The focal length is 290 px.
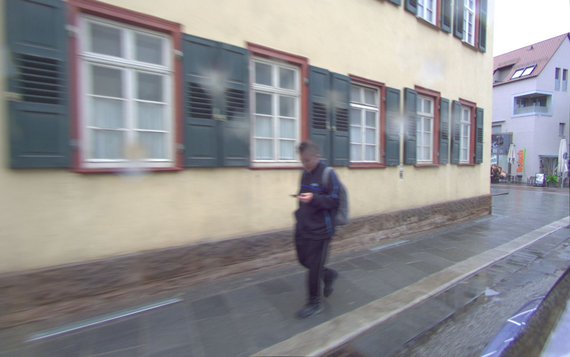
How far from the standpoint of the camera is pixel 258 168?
4.04 m

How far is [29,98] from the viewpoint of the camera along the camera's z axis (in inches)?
103

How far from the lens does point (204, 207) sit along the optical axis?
3625mm

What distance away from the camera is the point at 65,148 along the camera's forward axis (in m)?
2.77

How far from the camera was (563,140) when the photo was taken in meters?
32.9

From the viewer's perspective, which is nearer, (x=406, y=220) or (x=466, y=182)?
(x=406, y=220)

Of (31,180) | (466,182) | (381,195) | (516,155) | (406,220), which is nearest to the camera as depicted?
(31,180)

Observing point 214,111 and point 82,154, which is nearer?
point 82,154

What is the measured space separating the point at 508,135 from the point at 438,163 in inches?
1376

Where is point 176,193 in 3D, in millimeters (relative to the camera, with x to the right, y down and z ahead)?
(-1219, 203, 3423)

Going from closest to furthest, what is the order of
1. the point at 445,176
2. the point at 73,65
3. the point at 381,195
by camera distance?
the point at 73,65, the point at 381,195, the point at 445,176

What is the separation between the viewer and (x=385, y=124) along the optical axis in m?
5.77

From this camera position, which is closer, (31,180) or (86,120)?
(31,180)

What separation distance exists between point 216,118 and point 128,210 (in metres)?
1.41

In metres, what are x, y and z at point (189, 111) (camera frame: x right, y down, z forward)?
(-1.07, -0.71, 3.44)

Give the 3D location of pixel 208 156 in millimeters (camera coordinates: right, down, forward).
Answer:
(-879, -218, 3566)

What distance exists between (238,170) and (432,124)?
17.7 ft

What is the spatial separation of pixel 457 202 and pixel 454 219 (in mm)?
408

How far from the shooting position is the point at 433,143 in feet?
23.2

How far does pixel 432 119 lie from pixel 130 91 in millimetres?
6525

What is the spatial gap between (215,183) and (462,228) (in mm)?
6244

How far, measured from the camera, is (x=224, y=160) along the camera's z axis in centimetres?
370

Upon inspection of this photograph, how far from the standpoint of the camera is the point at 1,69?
2.54 m
